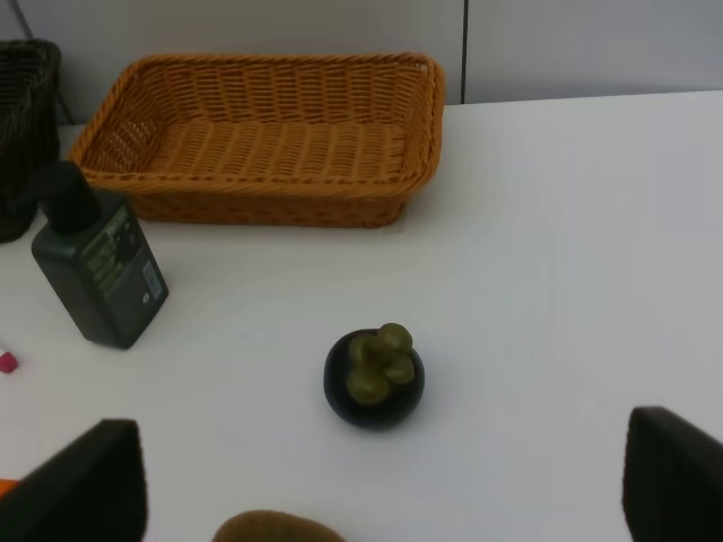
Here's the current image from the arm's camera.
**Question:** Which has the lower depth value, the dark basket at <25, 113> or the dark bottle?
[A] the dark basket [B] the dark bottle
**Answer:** B

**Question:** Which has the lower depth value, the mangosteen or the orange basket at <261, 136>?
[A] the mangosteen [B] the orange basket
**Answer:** A

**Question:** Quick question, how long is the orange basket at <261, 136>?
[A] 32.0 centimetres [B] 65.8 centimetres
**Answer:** A

